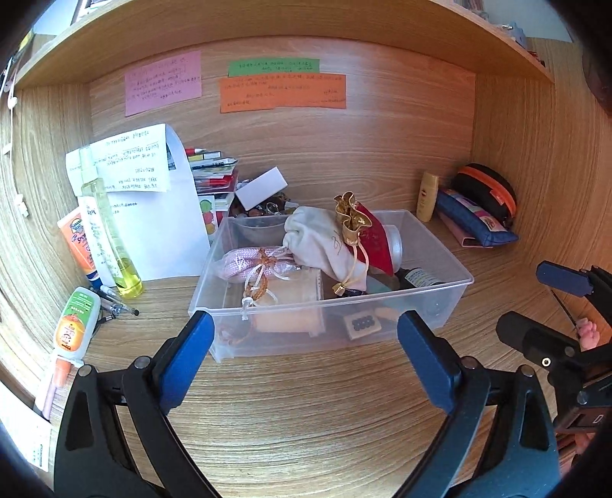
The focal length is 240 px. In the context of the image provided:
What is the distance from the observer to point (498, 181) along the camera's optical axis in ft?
1.022

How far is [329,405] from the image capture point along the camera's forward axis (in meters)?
0.166

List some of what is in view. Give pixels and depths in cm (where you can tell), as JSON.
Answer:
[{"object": "yellow spray bottle", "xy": [105, 226], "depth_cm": 20.8}, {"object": "pink pouch", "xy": [249, 261], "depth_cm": 20.5}, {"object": "small green-orange bottle", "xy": [74, 321]}, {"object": "white pouch", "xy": [321, 241], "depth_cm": 19.5}, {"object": "clear plastic bin", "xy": [451, 284]}, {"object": "sunscreen tube", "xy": [76, 245]}]

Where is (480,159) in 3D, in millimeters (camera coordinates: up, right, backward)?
(197, 386, -387)

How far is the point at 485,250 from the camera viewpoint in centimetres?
34.7

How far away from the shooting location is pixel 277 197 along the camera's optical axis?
0.378m

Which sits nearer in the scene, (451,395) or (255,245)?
(451,395)

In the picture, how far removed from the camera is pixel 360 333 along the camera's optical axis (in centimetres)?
20.2

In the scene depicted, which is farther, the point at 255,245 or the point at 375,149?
the point at 375,149

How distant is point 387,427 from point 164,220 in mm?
329

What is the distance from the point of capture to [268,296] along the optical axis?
18.6cm

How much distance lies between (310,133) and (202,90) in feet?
0.646

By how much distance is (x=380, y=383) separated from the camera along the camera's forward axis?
180 mm

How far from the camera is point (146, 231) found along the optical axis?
264 mm

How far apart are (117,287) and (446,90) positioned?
2.236 ft

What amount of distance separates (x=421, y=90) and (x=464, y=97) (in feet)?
0.410

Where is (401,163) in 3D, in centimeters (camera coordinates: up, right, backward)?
(16.7, 18.9, -41.5)

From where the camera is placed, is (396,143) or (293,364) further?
(396,143)
